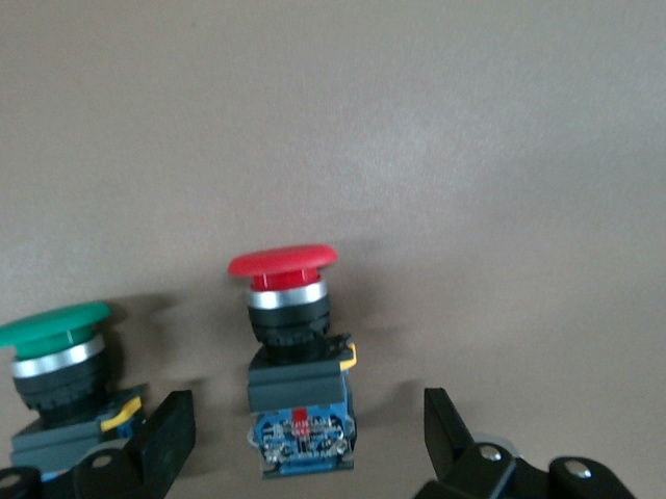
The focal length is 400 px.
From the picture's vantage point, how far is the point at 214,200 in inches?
6.35

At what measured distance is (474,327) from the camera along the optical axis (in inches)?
6.42

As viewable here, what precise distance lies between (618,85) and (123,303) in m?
0.217

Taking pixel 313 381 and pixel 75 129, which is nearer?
pixel 313 381

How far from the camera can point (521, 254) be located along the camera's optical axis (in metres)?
0.162

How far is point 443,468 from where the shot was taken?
4.80 inches

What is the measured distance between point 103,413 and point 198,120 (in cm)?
11.6

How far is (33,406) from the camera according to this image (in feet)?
0.467

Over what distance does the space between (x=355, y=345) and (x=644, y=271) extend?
12.1 cm

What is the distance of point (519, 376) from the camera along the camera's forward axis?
164 millimetres

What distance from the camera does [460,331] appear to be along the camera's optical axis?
0.536 ft

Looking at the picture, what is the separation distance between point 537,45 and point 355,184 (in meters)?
0.091

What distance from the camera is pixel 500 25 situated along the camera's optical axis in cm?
15.7

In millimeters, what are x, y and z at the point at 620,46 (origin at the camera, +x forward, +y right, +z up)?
(157, 113, 81)

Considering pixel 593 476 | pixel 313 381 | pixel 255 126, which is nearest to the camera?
pixel 593 476

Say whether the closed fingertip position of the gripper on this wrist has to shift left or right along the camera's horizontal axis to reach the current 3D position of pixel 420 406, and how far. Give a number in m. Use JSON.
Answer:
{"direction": "right", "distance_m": 0.046}

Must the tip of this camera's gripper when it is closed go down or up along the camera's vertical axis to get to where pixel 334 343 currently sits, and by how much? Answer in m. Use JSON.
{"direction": "up", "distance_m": 0.024}

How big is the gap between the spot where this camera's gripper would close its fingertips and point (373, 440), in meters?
0.033

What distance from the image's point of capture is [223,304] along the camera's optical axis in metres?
0.164

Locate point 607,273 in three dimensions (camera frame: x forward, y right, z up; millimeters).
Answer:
(162, 110, -9)

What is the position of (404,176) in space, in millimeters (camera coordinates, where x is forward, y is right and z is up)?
(160, 27, 30)

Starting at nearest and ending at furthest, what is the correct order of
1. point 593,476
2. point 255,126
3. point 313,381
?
point 593,476 < point 313,381 < point 255,126

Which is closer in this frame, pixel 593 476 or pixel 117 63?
pixel 593 476

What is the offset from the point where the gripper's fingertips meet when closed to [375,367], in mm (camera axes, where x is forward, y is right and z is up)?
(1, 27, 12)

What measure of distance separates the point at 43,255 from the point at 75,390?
0.058 m

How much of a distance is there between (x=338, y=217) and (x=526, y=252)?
0.252 feet
